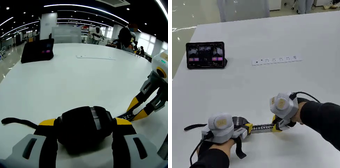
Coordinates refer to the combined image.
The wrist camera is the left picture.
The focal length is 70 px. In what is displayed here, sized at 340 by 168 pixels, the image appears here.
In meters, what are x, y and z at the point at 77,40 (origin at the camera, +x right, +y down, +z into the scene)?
(-0.105, -0.665, 0.982)

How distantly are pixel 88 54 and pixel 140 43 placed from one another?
6.34 metres

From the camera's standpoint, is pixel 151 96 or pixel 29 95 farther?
pixel 151 96

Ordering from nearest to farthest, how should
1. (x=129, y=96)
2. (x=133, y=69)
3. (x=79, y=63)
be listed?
1. (x=129, y=96)
2. (x=79, y=63)
3. (x=133, y=69)

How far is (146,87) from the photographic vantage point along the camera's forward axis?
14.3cm

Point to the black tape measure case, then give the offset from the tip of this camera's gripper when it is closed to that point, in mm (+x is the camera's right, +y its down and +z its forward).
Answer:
(83, 127), offset (-10, -15, -47)

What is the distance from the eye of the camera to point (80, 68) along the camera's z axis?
337mm

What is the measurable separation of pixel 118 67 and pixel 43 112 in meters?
0.43

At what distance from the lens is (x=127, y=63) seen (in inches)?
20.36

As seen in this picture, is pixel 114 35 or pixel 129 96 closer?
pixel 129 96

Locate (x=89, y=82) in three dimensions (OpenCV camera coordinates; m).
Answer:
(0.020, -0.006, 0.261)

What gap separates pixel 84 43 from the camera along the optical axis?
92.7cm

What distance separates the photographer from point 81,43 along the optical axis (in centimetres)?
93.4

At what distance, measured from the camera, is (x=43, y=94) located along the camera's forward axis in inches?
7.63

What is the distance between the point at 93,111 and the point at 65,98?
0.417 ft

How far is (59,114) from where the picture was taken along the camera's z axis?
0.507ft

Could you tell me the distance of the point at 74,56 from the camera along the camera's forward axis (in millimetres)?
457

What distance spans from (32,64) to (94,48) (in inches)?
24.77
